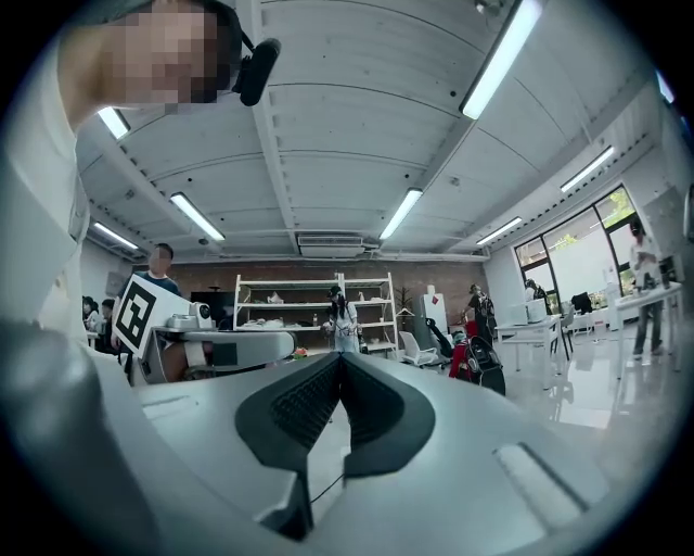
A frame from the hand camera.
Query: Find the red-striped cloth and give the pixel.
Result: The camera can't see the red-striped cloth from here.
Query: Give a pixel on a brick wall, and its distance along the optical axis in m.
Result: (271, 276), 3.6 m
